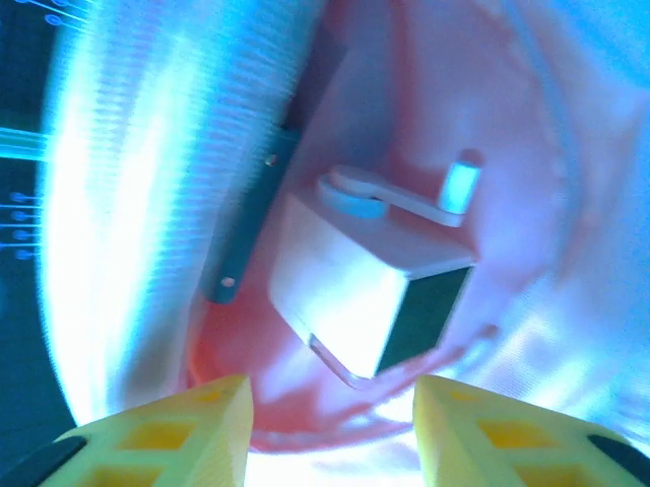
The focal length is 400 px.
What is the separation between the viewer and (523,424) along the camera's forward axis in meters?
0.07

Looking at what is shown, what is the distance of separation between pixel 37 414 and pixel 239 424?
0.79m

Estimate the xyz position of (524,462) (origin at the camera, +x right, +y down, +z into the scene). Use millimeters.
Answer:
(29, 31, 57)

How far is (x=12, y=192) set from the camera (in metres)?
0.73

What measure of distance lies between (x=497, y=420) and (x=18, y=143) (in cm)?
93.4

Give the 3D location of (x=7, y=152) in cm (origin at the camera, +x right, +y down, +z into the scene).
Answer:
(-59.2, -17.7, 73.1)

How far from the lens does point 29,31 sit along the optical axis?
545 mm

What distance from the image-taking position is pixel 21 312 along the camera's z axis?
69.0 centimetres

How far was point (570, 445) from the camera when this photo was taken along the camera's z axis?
6.0 centimetres

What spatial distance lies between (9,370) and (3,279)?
6.17 inches

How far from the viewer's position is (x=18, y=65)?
597 mm

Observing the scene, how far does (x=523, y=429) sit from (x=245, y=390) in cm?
5.5

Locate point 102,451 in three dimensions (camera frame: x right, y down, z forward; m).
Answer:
(-0.034, 0.031, 0.060)

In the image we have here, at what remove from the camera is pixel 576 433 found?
0.206 feet

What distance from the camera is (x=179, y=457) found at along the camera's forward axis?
0.06m

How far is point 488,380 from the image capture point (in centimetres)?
17.3
